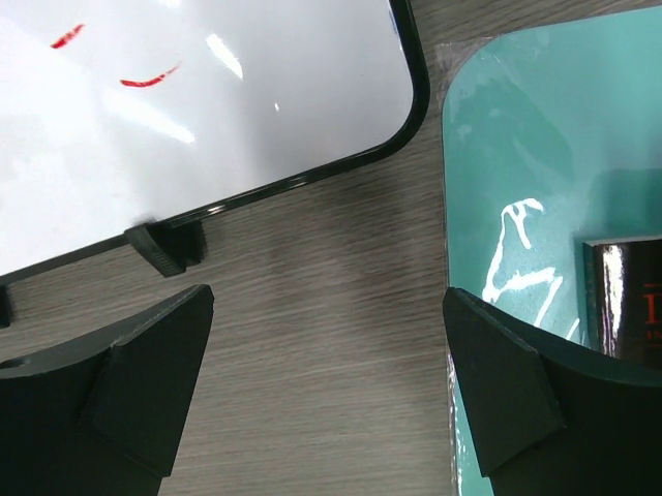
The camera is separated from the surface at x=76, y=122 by 15.5 cm.
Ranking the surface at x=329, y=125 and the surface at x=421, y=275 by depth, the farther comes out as the surface at x=421, y=275.
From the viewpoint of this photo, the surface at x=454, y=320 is 13.8 cm away.
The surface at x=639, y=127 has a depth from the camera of 16.0 cm.
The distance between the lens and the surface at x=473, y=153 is 17.6 cm.
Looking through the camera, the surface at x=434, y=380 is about 18.9 cm away.
